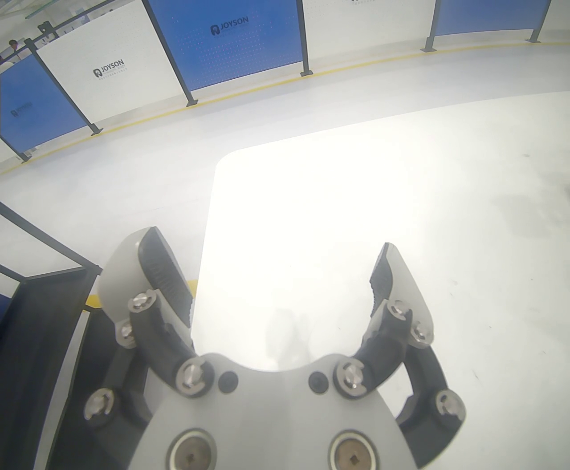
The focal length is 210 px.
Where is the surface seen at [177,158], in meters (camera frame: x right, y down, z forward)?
(-0.951, -0.734, 2.011)

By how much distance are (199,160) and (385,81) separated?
1.983m

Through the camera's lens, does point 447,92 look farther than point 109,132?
No

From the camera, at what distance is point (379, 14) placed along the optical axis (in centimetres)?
209.8

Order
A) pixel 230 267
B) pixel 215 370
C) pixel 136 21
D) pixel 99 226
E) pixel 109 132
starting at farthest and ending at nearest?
pixel 109 132, pixel 136 21, pixel 99 226, pixel 230 267, pixel 215 370

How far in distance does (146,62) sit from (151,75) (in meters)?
0.141

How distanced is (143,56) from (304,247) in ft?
10.590

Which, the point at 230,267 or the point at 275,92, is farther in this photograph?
the point at 275,92

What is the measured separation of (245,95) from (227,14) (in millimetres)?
770

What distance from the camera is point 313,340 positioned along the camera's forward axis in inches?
8.75

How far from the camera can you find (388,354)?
69 mm

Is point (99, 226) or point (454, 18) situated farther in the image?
point (454, 18)

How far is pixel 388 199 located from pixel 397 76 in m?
2.564

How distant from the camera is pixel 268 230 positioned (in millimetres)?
325

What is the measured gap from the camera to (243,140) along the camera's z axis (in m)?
1.939

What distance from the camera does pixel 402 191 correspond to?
31.7cm

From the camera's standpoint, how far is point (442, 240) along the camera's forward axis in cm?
25.6

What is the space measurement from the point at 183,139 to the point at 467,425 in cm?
262.0

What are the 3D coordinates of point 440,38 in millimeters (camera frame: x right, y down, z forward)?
(1922, -2314, 2243)

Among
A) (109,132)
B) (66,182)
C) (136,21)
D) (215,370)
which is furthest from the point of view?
(109,132)

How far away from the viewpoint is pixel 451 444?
151mm

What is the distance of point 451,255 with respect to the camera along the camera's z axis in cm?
24.3

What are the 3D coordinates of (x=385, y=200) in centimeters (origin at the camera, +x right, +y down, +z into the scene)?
(16.2, -5.1, 31.3)
